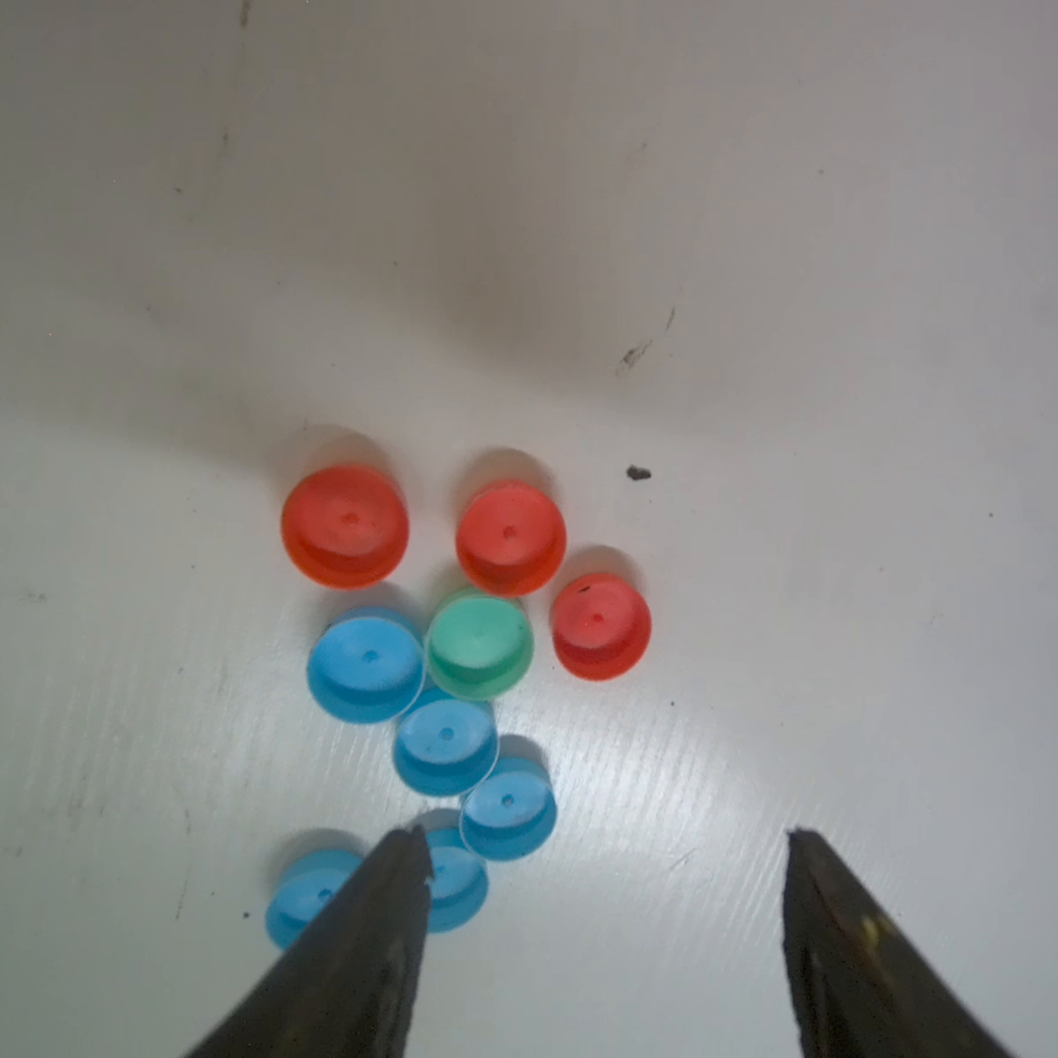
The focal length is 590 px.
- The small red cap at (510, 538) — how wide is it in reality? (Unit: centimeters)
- I'd estimate 2.6 cm.
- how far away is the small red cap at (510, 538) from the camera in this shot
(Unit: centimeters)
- I'd say 14.5 cm.
